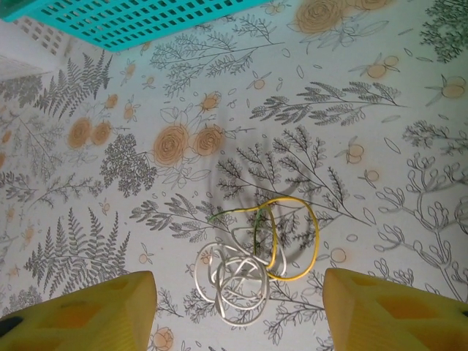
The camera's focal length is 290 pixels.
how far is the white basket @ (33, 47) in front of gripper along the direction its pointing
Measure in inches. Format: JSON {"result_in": 12.8}
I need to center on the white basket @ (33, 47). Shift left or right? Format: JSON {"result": "left"}
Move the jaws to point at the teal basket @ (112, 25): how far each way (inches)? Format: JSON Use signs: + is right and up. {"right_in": -4.9, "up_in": 3.5}
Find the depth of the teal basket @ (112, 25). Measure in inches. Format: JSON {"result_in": 11.3}
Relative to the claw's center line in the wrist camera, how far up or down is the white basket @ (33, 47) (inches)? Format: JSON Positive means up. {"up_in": 2.7}
